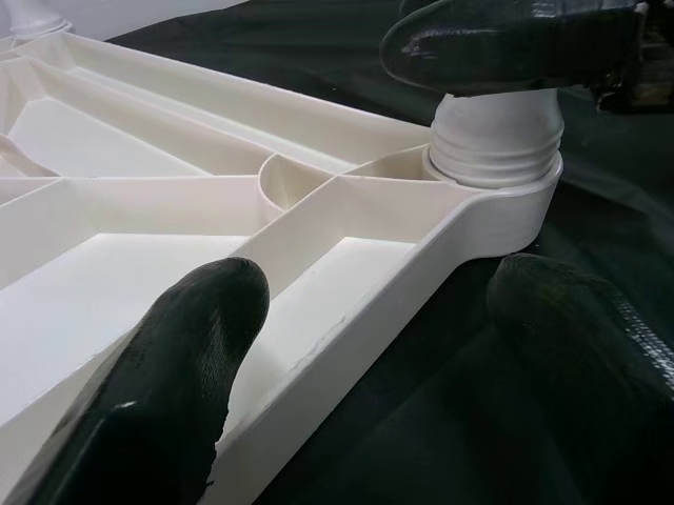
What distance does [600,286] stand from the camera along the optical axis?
6.5cm

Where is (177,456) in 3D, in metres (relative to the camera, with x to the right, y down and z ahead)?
(-0.020, 0.024, 0.051)

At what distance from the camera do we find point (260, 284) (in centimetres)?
8.6

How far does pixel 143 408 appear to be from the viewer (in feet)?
0.156

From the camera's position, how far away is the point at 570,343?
61 millimetres

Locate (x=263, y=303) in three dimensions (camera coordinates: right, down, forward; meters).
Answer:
(-0.016, 0.010, 0.087)

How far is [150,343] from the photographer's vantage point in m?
0.054

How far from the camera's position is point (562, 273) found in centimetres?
7.1

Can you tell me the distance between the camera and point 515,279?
79mm

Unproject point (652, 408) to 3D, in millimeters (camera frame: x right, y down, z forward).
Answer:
(35, 18, 48)

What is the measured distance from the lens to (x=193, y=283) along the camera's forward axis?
0.069 m

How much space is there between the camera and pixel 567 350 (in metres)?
0.061
